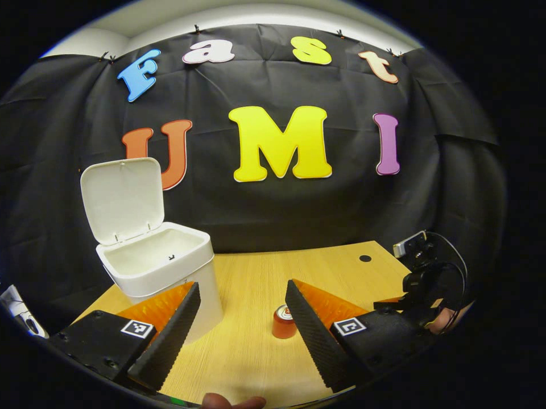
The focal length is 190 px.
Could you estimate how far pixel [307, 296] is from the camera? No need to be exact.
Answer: The camera is 11 centimetres from pixel [307, 296].
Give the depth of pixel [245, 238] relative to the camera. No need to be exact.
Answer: Around 68 centimetres.
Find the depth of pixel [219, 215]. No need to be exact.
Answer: Roughly 63 centimetres from the viewpoint.
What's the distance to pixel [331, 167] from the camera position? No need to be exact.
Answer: It's roughly 62 centimetres from the lens.
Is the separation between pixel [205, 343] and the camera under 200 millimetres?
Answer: no
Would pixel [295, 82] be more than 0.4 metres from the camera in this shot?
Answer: yes
